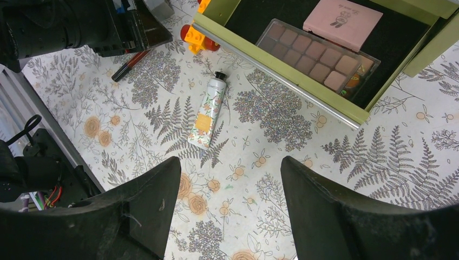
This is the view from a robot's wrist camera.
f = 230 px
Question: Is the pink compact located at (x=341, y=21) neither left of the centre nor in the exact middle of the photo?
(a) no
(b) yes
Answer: (b)

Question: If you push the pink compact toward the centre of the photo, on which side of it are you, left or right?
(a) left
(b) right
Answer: (b)

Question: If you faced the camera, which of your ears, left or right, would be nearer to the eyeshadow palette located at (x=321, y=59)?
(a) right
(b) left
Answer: (b)

